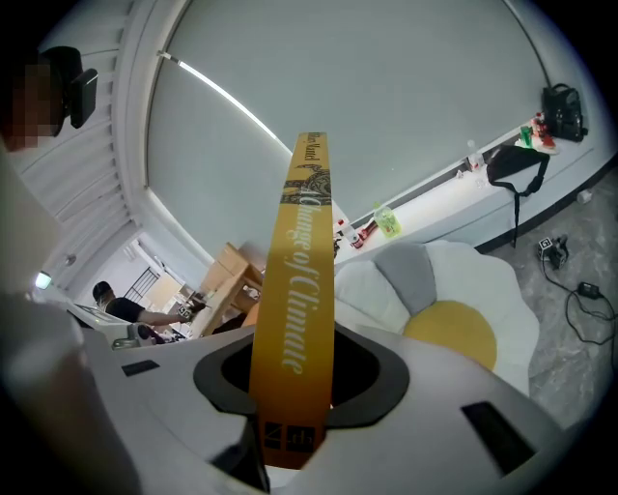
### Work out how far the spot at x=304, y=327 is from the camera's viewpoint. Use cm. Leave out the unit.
6

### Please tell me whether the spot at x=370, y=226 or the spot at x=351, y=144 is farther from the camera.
spot at x=370, y=226

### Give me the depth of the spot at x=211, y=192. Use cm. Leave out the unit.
113

